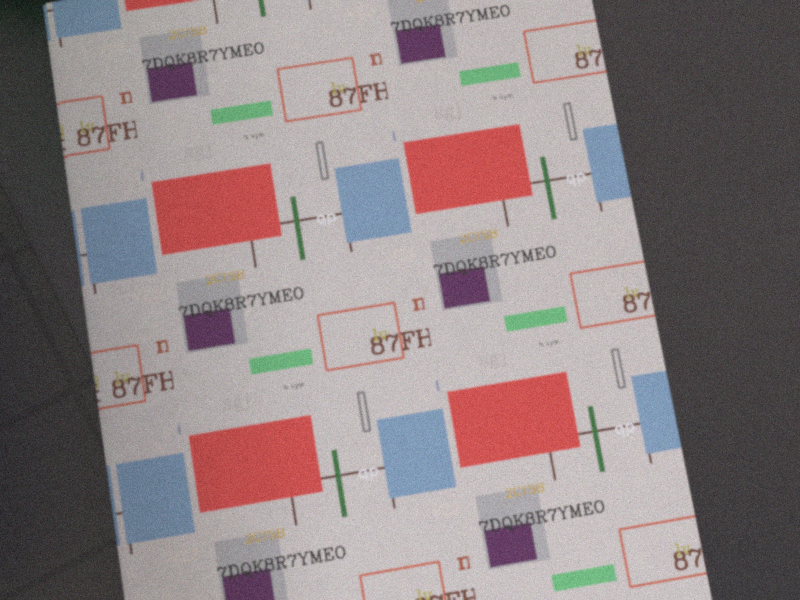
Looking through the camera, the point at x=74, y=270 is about 33 cm away.
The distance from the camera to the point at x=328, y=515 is 31 cm.
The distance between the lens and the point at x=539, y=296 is 32 cm.
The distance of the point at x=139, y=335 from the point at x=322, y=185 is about 6 cm.
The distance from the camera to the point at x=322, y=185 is 32 cm.
